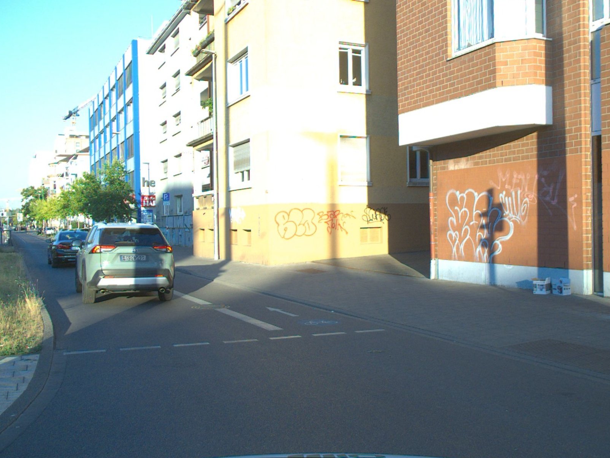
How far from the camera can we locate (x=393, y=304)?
11.7 meters

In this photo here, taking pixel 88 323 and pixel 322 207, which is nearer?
pixel 88 323

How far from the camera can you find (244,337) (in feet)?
28.2

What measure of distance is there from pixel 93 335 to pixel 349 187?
619 inches

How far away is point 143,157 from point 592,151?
165 ft

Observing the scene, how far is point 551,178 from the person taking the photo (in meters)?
12.6

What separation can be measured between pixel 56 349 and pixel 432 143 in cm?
1090

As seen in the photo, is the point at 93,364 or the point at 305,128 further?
the point at 305,128

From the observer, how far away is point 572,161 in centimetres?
1215

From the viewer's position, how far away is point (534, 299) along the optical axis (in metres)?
11.4

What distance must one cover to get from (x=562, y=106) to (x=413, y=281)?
5.11 meters

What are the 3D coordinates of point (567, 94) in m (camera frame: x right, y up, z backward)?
(5.19, 2.53, -12.20)

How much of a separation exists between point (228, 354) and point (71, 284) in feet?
37.2

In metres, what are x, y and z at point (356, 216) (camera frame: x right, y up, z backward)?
(1.97, 0.47, -23.47)

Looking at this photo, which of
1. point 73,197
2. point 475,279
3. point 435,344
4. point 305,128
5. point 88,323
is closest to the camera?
point 435,344

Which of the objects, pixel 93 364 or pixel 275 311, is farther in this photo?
pixel 275 311

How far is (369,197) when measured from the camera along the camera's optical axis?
23.7 metres

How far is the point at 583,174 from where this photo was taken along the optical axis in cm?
1186

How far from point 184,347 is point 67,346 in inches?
61.0

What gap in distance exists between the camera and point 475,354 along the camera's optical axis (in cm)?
741

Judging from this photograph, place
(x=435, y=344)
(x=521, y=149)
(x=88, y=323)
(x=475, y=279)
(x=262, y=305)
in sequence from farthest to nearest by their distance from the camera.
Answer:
(x=475, y=279), (x=521, y=149), (x=262, y=305), (x=88, y=323), (x=435, y=344)

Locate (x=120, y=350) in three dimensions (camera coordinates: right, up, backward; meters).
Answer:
(-2.28, -1.44, -7.63)

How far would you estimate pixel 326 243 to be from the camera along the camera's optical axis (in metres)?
22.9
